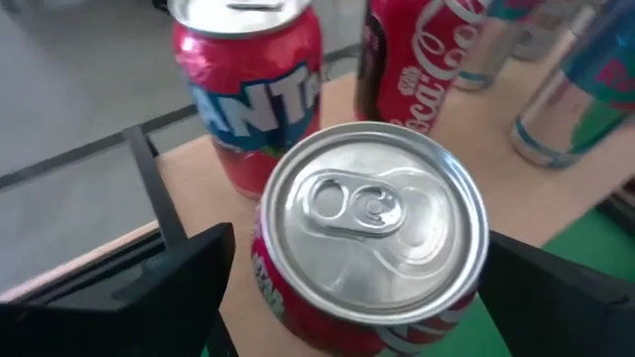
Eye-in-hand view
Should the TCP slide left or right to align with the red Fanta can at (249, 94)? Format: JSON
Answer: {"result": "left"}
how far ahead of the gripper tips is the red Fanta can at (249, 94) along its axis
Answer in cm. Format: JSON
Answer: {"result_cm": 3.7}
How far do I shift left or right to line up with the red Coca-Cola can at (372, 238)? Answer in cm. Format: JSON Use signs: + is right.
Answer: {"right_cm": 0.3}
